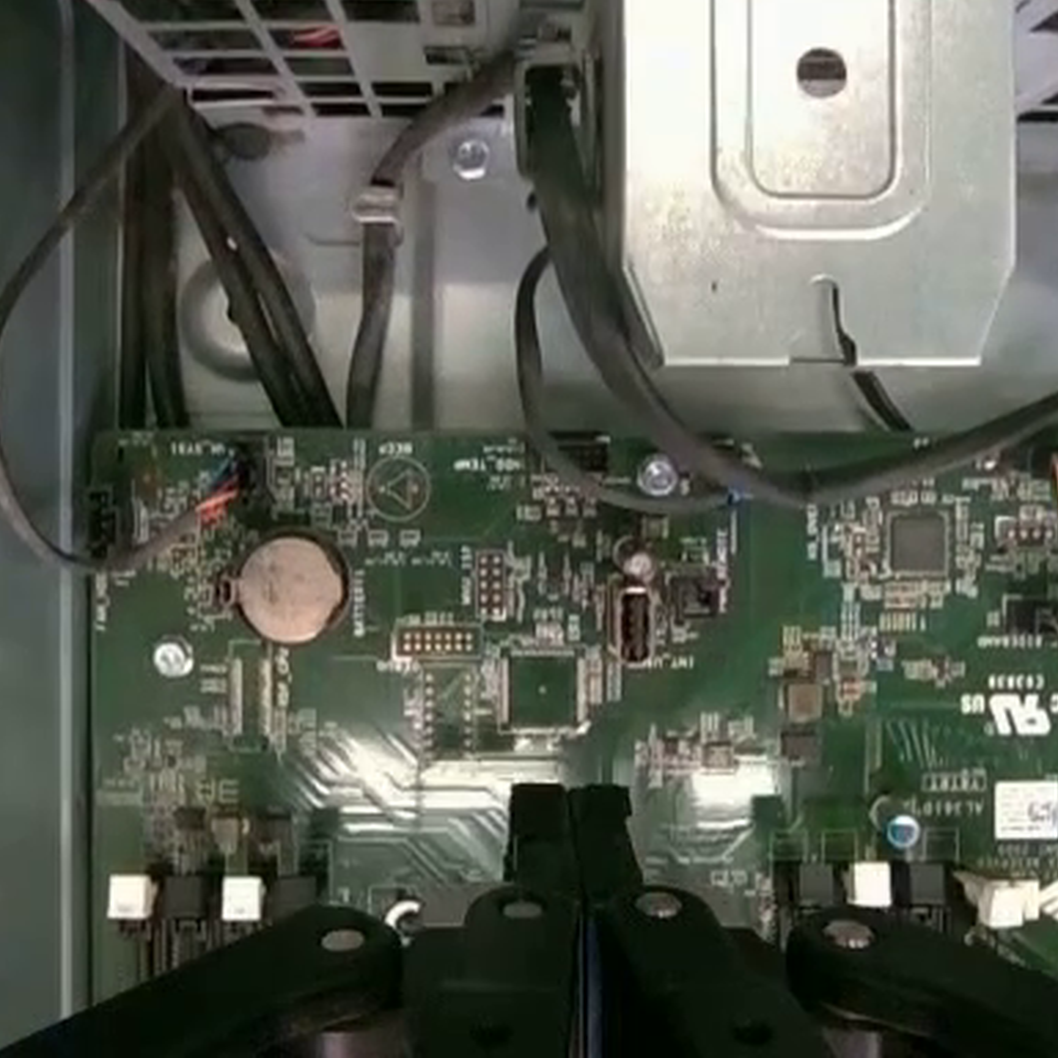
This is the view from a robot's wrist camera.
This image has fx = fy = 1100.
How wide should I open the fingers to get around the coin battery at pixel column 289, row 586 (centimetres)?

2 cm

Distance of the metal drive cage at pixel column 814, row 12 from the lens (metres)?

0.13 m

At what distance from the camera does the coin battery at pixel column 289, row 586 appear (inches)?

8 in

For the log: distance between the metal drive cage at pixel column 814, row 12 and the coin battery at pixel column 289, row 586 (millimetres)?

135 mm

